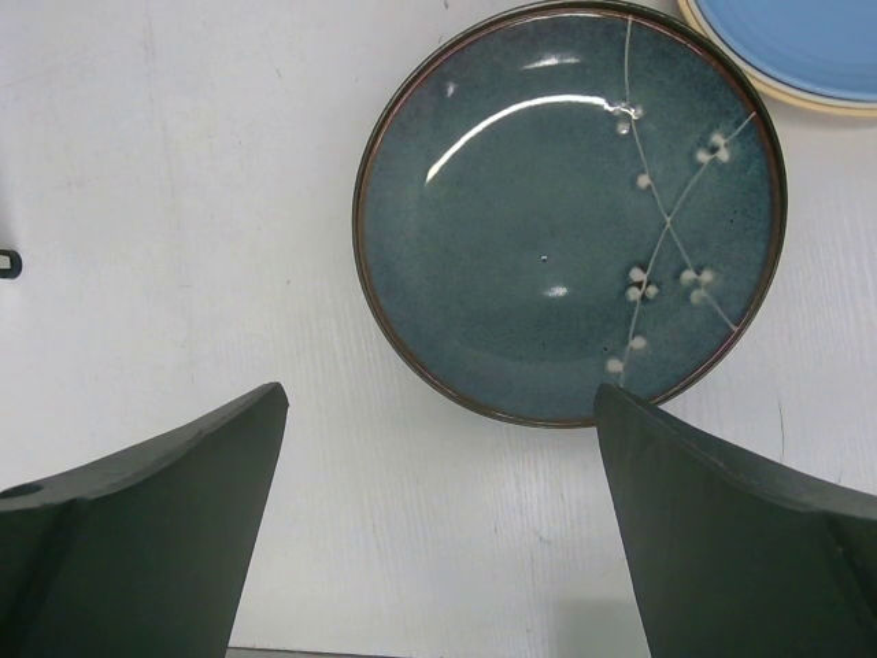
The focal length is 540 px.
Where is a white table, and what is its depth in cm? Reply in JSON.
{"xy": [166, 166], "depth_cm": 37.9}
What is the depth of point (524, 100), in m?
0.29
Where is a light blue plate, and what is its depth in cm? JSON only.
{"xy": [807, 41], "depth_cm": 25.5}
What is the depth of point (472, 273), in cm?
30.6
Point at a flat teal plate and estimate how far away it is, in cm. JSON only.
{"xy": [548, 206], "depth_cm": 29.4}
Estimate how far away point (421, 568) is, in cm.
34.6
